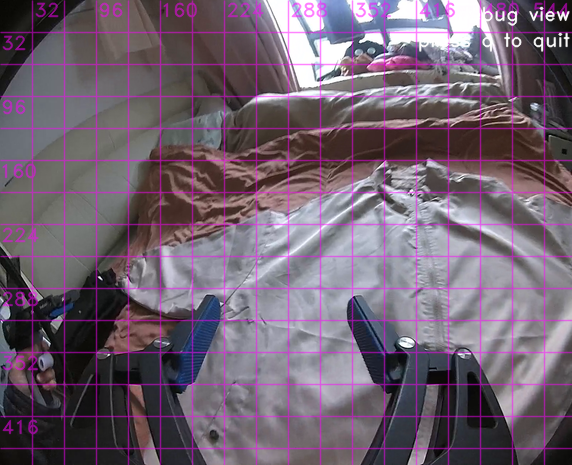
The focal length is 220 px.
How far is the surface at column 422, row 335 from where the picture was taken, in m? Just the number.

0.229

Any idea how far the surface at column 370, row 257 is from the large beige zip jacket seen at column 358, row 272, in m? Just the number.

0.039

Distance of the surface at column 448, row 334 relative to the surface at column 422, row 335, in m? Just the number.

0.039

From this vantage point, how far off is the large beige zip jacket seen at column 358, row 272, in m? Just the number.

0.366

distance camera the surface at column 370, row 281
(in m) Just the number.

0.338

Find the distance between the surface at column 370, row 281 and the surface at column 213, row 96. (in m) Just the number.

1.638

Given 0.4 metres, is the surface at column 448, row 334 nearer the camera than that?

Yes.

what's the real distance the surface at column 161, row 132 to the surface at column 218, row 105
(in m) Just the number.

0.463

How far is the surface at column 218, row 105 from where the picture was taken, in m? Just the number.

1.361

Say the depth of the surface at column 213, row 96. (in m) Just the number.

1.351

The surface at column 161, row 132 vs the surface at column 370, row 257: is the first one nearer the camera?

No.

